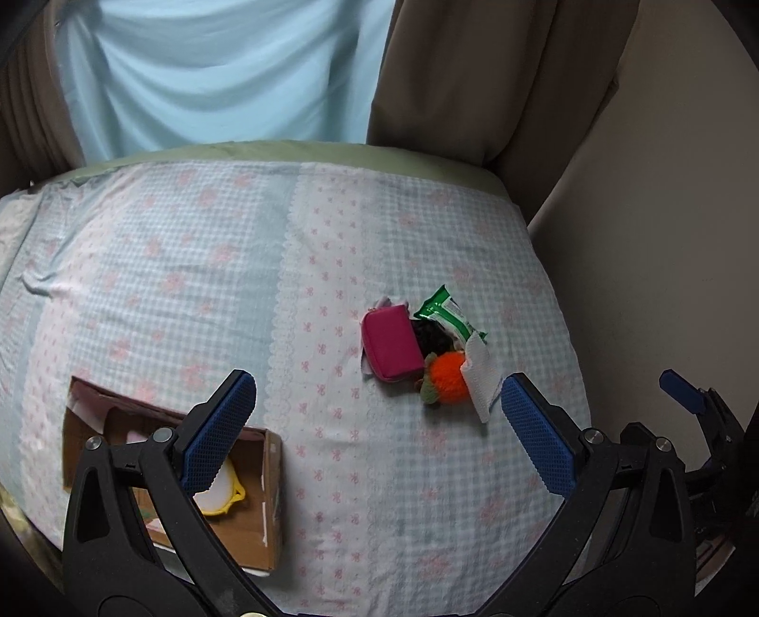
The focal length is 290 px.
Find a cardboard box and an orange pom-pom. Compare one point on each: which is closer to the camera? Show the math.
Cardboard box: at (256, 453), depth ≈ 31.6 cm
Orange pom-pom: at (446, 378), depth ≈ 36.3 cm
Comparison: 31.6 < 36.3
Answer: cardboard box
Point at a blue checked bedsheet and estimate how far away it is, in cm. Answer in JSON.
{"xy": [148, 279], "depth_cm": 41.1}
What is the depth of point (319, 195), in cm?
57.0
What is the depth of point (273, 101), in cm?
74.8
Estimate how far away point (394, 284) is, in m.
0.493
